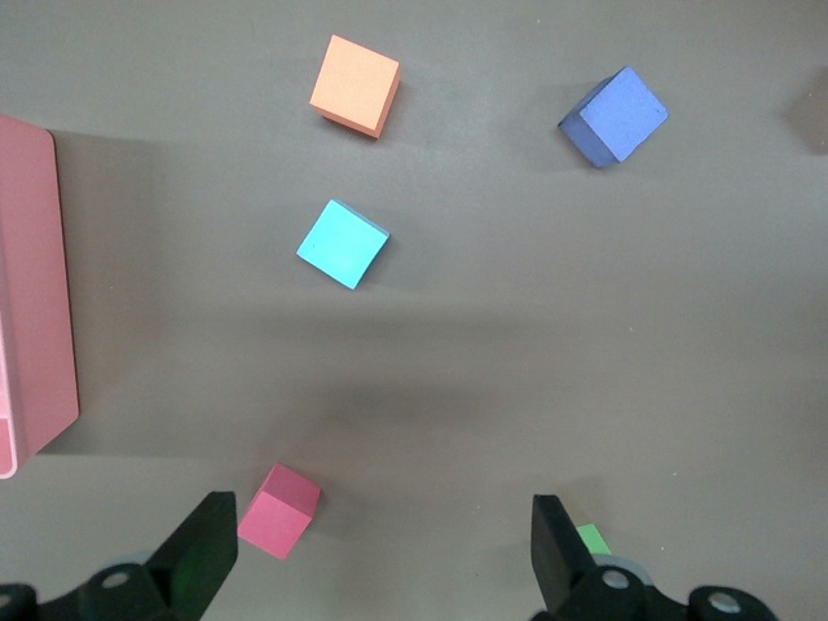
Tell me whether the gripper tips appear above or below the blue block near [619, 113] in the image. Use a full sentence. The gripper tips appear below the blue block near [619, 113] in the image.
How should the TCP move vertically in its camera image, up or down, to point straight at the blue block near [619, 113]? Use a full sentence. In the wrist camera frame, the gripper points at the blue block near [619, 113] by going up.
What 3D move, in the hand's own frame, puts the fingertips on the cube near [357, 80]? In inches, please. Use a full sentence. Measured from the fingertips in the gripper frame, the cube near [357, 80] lies 1.6 in left, 9.4 in up and 11.0 in forward.
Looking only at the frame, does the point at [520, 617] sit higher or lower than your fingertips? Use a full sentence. In the frame, the point at [520, 617] appears lower than the fingertips.
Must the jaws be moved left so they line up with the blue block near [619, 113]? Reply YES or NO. NO.
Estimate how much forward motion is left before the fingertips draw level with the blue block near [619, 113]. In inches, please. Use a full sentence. For the fingertips to be even with the blue block near [619, 113], the arm must advance 11.5 in.
